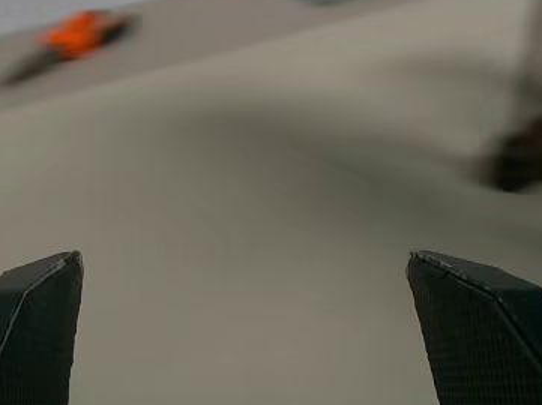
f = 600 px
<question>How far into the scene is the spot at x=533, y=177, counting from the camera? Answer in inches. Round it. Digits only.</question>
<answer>12</answer>
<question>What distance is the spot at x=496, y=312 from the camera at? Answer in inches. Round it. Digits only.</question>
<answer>3</answer>
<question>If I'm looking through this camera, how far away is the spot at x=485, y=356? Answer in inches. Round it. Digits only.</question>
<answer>3</answer>
